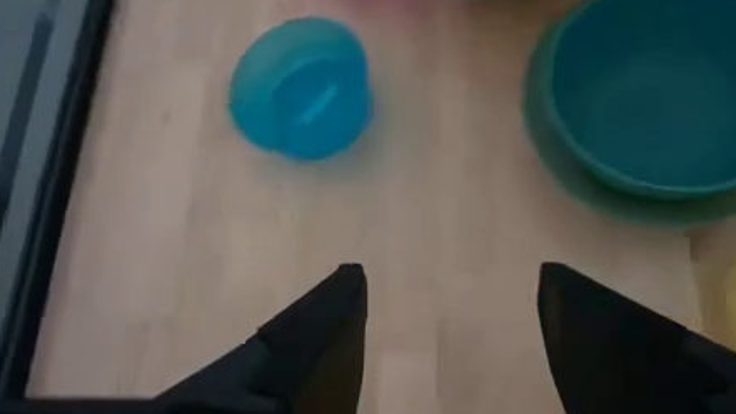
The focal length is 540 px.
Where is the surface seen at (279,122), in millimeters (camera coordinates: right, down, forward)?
(-76, -74, 475)

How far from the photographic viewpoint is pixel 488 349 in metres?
0.372

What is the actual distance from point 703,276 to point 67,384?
49.3cm

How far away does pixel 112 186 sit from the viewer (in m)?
0.513

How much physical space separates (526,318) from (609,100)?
15.8cm

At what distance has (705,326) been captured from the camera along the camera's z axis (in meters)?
0.335

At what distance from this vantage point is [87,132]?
0.543 metres

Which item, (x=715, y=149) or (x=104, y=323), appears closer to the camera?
(x=715, y=149)

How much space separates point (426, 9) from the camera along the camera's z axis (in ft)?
1.558

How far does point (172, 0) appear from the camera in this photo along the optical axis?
0.569 m

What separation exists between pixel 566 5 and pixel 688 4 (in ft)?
0.399

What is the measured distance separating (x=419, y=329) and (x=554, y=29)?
0.739 ft

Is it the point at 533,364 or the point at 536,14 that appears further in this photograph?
the point at 536,14

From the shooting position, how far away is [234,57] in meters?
0.520

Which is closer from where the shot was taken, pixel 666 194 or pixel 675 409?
pixel 675 409

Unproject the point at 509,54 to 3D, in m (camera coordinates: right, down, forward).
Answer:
(0.118, -0.127, 0.437)

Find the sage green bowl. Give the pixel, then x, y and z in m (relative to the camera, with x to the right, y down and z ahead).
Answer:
(564, 169), at (0.122, -0.023, 0.325)

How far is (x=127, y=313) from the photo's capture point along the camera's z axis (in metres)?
0.466
